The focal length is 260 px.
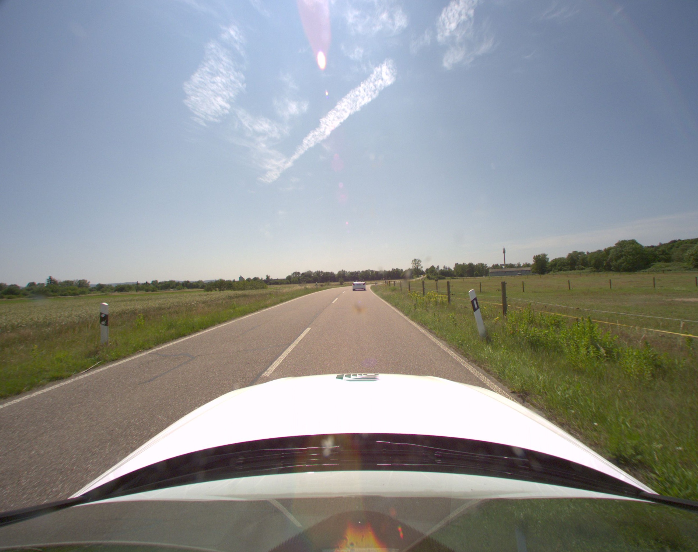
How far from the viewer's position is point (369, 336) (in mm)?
6654

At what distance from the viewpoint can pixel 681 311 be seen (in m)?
10.2

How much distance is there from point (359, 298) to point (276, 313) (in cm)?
849

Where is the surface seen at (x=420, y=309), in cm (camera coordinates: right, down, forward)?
(264, 135, 1034)

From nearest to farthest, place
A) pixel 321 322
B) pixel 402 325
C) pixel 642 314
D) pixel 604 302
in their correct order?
pixel 402 325 < pixel 321 322 < pixel 642 314 < pixel 604 302

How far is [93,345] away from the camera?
5.63 meters

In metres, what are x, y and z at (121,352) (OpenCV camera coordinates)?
(-4.85, 1.62, 5.46)

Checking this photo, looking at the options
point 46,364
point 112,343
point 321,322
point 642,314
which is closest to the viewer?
point 46,364

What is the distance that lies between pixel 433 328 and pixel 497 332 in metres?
1.96

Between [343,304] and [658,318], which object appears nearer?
[658,318]

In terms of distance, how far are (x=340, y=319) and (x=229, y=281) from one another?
217 ft

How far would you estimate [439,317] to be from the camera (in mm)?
8404

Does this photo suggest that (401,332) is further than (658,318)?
No

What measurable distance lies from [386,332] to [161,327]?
6.69 metres

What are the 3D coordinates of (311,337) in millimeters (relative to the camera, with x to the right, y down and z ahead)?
(-1074, 1605, 6695)

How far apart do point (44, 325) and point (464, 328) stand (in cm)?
1600

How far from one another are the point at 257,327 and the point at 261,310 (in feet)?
17.6

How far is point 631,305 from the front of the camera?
12983 mm

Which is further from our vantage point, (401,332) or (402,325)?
(402,325)

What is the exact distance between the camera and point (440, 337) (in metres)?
6.38

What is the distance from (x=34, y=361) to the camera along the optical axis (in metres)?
5.47

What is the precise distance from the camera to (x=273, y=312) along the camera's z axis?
12.3 metres

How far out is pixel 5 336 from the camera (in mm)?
8461
